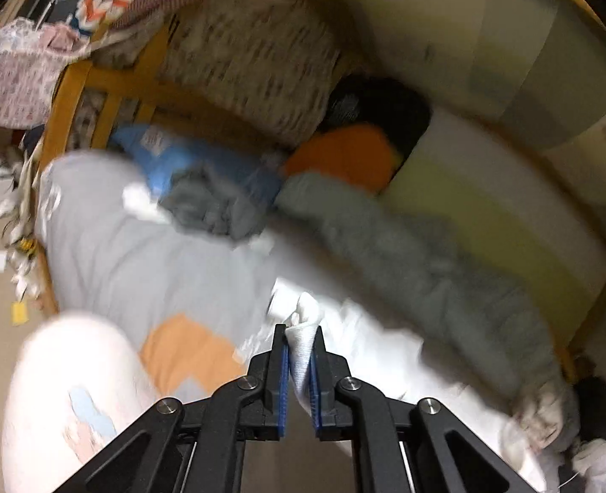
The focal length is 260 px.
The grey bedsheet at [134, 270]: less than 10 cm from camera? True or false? False.
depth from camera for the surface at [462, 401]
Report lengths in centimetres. 39.1 cm.
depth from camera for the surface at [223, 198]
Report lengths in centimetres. 50.4 cm.
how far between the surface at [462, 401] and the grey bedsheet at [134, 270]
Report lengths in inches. 24.8 in.
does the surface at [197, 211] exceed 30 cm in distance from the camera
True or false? True.
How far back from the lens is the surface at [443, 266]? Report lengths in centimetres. 78.4 cm.
